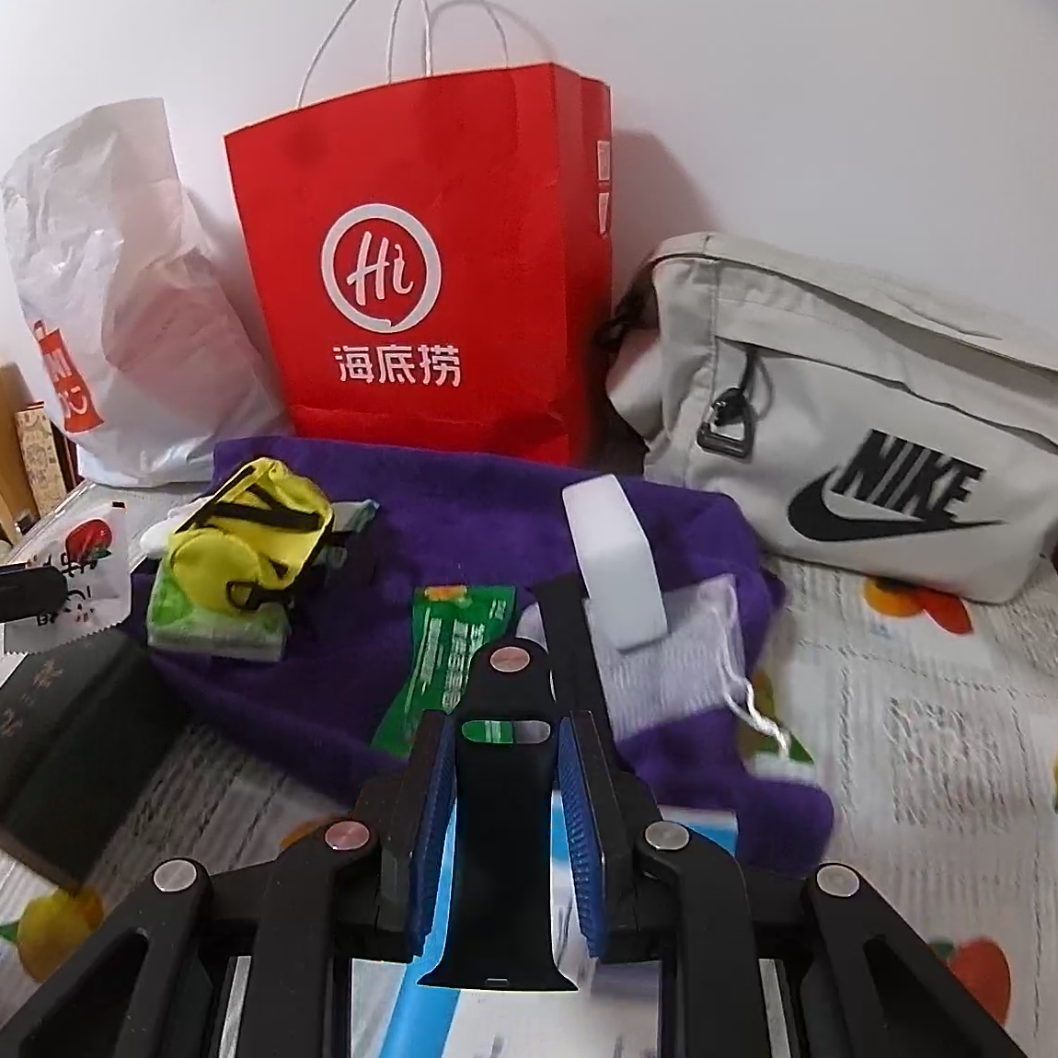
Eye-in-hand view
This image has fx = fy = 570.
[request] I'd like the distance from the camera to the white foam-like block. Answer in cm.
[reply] 22.9 centimeters
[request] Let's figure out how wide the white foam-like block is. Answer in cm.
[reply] 3.0 centimeters
